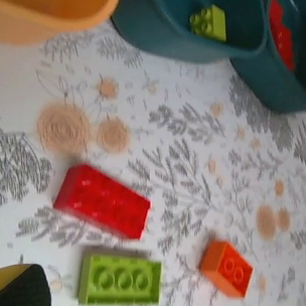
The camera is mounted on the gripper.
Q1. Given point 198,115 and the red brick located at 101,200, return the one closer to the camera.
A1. the red brick located at 101,200

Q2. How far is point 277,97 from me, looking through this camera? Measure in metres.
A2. It's roughly 0.45 m from the lens.

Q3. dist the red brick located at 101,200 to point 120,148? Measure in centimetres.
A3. Roughly 6 cm.

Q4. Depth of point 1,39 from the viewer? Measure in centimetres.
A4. The depth is 25 cm.

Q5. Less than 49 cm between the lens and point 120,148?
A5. yes

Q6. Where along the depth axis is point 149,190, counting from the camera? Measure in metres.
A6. About 0.33 m.

